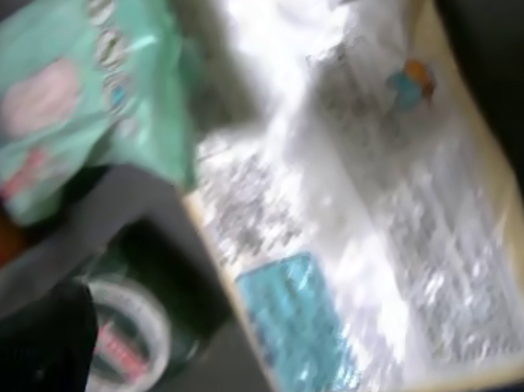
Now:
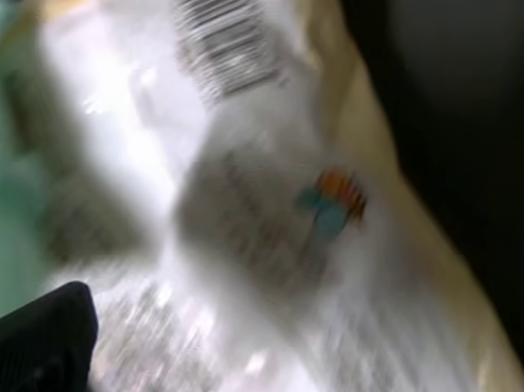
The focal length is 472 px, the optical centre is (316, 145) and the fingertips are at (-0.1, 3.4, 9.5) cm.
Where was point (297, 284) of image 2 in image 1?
[375, 147]
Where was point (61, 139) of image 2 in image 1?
[206, 30]
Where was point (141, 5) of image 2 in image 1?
out of view
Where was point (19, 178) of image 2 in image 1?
[189, 53]
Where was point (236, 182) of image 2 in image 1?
[344, 66]
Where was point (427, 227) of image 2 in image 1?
[471, 115]
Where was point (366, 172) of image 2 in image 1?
[435, 66]
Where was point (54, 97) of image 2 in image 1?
out of view
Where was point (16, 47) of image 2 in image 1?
out of view
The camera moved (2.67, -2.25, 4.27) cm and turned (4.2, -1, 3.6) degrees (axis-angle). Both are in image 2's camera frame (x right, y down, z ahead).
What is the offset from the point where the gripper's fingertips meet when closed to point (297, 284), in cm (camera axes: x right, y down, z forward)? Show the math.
In image 1: (375, 147)
Lens distortion: small
Without the rotation = (375, 147) rotated by (-4.2, 1, -3.6) degrees = (385, 178)
Parallax in y = 178 − 284 = -106 px
Pixels from centre = 178 − 145 = 33 px
Depth = (focal length × move down − pixels from centre × move ahead) / parallax = (472 × (-2.25) − 33 × 4.27) / (-106) = (-1062 − 140.91) / (-106) = -1202.91 / (-106) = 11.3 cm
Right of the camera = (x − centre x) × depth / focal length = (297 − 316) × 11.3 / 472 = -0.5 cm
Down from the camera = (y − centre y) × depth / focal length = (284 − 145) × 11.3 / 472 = 3.3 cm
Offset = (right, down, depth) − fingertips = (-0.5, 3.3, 11.3) − (-0.1, 3.4, 9.5) = (-0.4, -0.1, 1.8) cm
Between the fingers? no
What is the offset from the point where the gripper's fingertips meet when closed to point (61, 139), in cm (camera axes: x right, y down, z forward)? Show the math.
In image 1: (206, 30)
Lens distortion: small
Without the rotation = (206, 30) rotated by (-4.2, 1, -3.6) degrees = (210, 73)
Parallax in x = 210 − 61 = 149 px
Pixels from centre = 210 − 316 = -106 px
Depth = (focal length × move right − pixels from centre × move ahead) / parallax = (472 × 2.67 − (-106) × 4.27) / 149 = (1260.24 − (-452.62)) / 149 = 1712.86 / 149 = 11.5 cm
Right of the camera = (x − centre x) × depth / focal length = (61 − 316) × 11.5 / 472 = -6.2 cm
Down from the camera = (y − centre y) × depth / focal length = (139 − 145) × 11.5 / 472 = -0.1 cm
Offset = (right, down, depth) − fingertips = (-6.2, -0.1, 11.5) − (-0.1, 3.4, 9.5) = (-6.1, -3.5, 2.0) cm
Between the fingers? no
